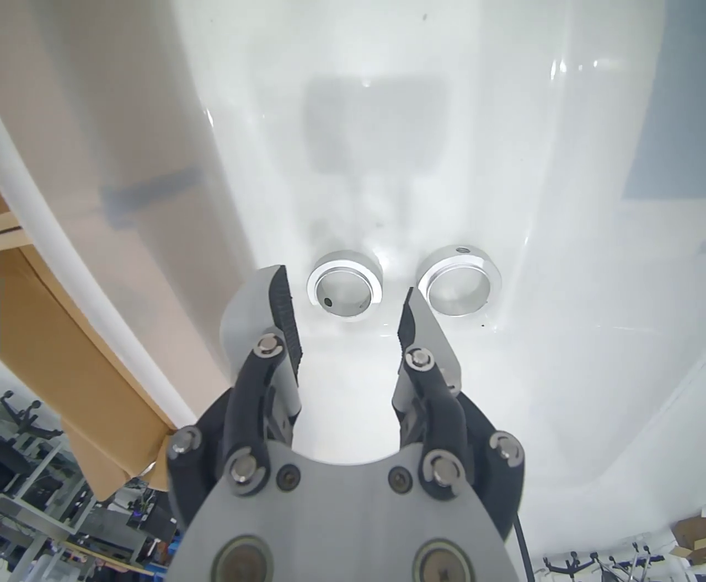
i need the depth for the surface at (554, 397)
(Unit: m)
0.229 metres
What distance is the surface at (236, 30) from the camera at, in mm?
112 millimetres
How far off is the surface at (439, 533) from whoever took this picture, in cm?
5.1 centimetres
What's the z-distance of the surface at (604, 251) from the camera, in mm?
150 millimetres
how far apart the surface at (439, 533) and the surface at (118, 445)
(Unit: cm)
40.2 centimetres
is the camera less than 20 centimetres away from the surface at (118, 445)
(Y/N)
N
